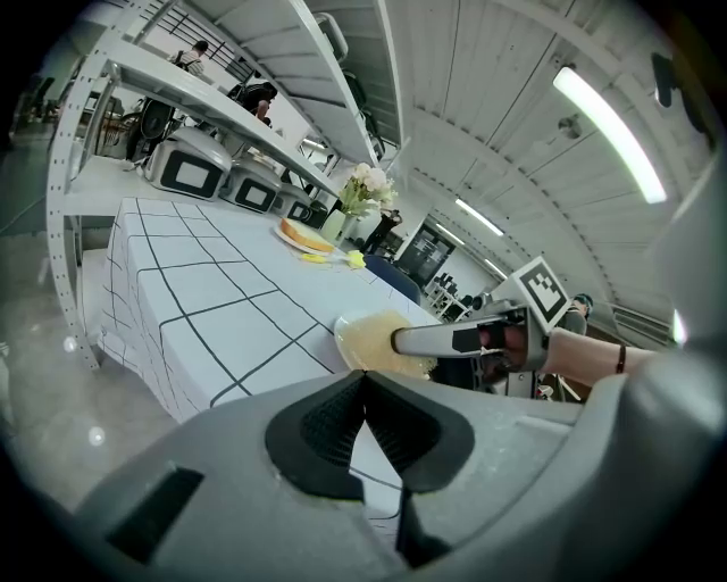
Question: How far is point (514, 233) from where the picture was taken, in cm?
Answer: approx. 315.1 cm

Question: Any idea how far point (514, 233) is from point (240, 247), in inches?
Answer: approx. 191.4 in

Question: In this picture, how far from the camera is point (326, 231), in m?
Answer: approx. 0.507 m

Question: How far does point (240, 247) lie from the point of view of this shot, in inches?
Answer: approx. 9.2 in

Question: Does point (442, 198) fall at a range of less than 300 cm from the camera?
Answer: no

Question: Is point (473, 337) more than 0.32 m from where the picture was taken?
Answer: no

